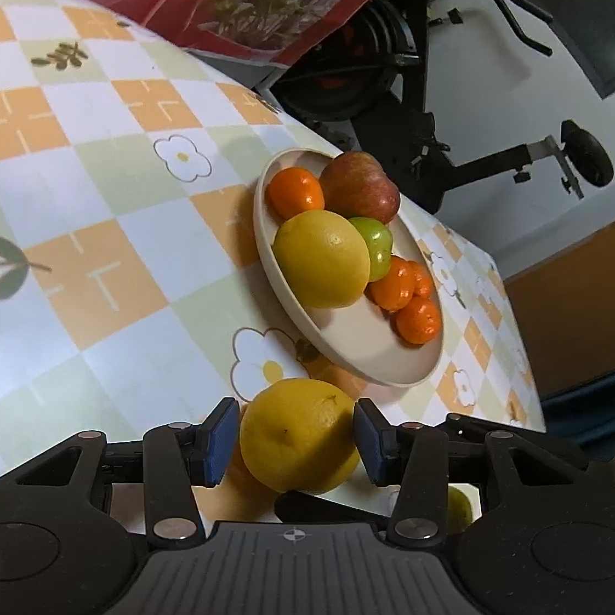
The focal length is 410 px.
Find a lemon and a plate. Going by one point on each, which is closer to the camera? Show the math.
Lemon: pixel (299, 445), depth ≈ 15.0 cm
Plate: pixel (359, 341), depth ≈ 28.4 cm
Compare the depths: 15.0 < 28.4
Closer: lemon
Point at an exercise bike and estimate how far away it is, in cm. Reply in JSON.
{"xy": [414, 84], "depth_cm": 105.8}
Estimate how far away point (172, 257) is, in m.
0.211
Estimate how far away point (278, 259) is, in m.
0.227
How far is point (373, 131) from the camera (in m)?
1.211
